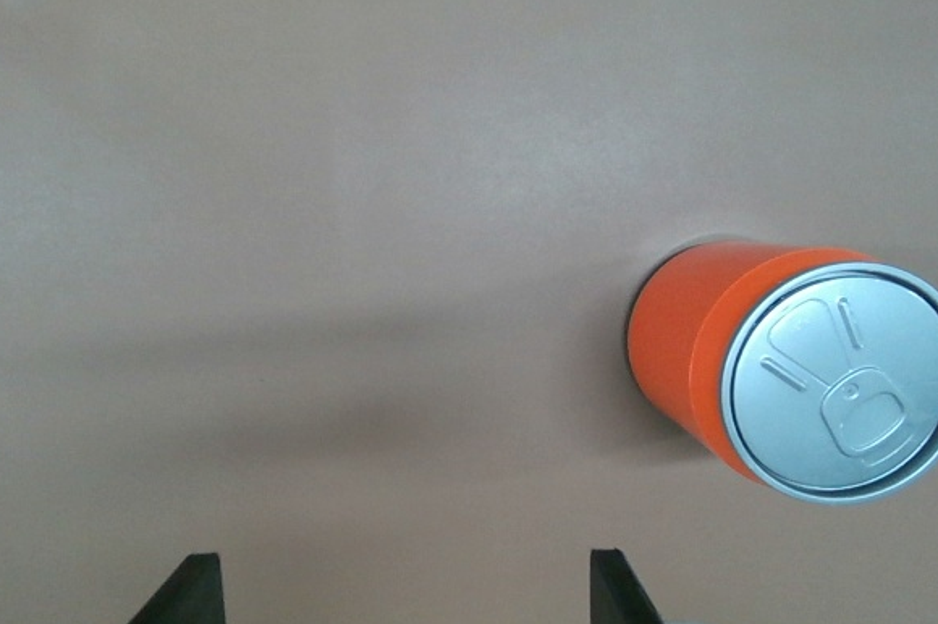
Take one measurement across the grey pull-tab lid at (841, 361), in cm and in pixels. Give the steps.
Actual size ≈ 16.4 cm
Edges: (841, 264), (841, 501)
Size in the image = 501 - 264 = 237 px
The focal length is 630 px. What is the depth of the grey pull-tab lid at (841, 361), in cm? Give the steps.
Depth = focal length * actual size / size in the image = 630 * 16.4 / 237 = 43.6 cm
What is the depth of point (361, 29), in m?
0.568
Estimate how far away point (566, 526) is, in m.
0.648
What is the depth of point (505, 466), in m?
0.637
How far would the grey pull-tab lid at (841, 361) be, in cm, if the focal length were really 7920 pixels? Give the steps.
Depth = focal length * actual size / size in the image = 7920 * 16.4 / 237 = 548.1 cm
